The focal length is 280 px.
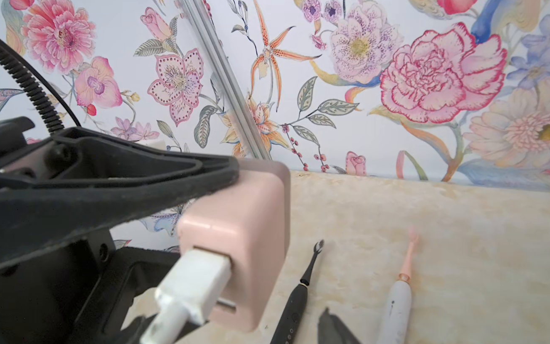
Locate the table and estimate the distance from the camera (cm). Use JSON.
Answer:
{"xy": [518, 282], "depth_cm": 32.6}

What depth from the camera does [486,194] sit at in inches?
17.16

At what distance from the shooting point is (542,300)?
306 mm

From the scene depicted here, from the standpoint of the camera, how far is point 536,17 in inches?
13.93

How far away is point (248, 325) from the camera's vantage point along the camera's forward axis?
84mm

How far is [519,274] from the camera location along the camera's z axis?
1.089 feet

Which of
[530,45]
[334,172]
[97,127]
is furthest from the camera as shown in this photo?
[334,172]

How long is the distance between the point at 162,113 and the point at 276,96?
26.8 cm

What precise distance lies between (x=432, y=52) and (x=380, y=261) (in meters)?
0.276

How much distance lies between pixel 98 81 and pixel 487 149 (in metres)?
0.684

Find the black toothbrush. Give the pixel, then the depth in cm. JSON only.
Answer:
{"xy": [281, 343], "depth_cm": 33.0}

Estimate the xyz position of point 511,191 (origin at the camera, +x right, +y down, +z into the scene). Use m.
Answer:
(0.310, 0.025, 0.426)

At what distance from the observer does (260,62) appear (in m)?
0.636

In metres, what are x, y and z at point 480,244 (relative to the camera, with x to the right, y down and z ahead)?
(0.240, 0.081, 0.375)

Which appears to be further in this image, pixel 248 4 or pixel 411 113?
pixel 248 4

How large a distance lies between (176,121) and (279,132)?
25.3 centimetres

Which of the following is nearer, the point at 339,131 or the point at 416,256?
the point at 416,256

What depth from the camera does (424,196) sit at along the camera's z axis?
0.475 m

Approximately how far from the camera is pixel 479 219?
1.333ft
